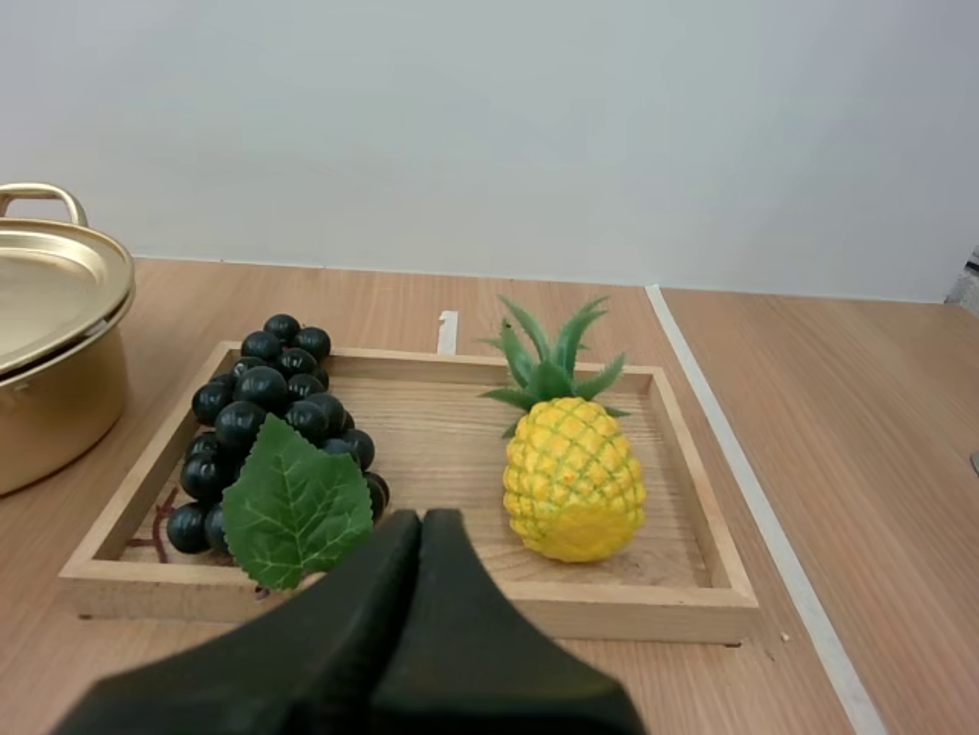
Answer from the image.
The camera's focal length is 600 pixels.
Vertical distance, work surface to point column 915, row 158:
4.5 in.
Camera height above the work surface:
8.6 in.
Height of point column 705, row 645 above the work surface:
0.0 in.
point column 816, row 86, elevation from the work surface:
6.2 in.
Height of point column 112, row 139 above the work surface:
3.6 in.
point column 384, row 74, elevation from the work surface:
5.7 in.
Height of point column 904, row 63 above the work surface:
6.9 in.
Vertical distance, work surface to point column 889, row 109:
5.8 in.
